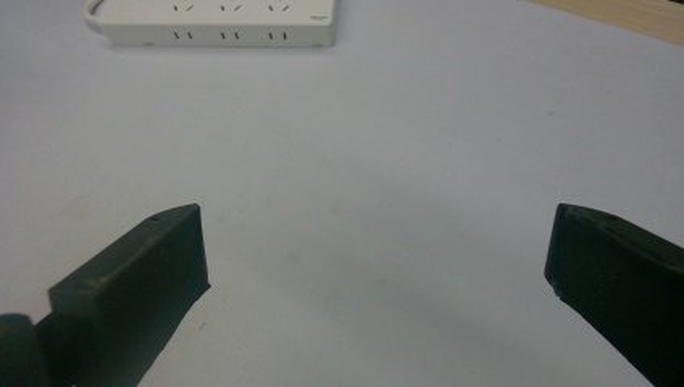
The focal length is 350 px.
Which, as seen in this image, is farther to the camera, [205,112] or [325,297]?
[205,112]

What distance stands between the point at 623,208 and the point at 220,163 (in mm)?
285

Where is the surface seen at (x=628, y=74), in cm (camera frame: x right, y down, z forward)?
(23.4, -9.6, 28.4)

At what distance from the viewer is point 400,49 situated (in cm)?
31.1

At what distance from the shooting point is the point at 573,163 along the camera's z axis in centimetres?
25.1

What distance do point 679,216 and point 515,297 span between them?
0.127 meters

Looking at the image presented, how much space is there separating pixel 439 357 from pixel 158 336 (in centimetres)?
17.2

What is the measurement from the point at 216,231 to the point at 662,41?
1.310ft

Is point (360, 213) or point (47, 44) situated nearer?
point (360, 213)

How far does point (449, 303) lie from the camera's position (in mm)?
213

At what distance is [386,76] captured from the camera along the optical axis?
29.7 cm

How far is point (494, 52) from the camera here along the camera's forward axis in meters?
0.303

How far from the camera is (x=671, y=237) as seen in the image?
224 millimetres

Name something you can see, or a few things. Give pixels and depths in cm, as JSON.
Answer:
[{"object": "power strip", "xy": [218, 20], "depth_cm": 30.4}]

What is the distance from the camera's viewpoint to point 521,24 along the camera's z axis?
1.039 ft

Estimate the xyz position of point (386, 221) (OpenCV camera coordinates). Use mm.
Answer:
(30, 20, 238)

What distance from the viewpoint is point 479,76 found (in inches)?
11.50

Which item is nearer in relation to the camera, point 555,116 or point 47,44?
point 555,116
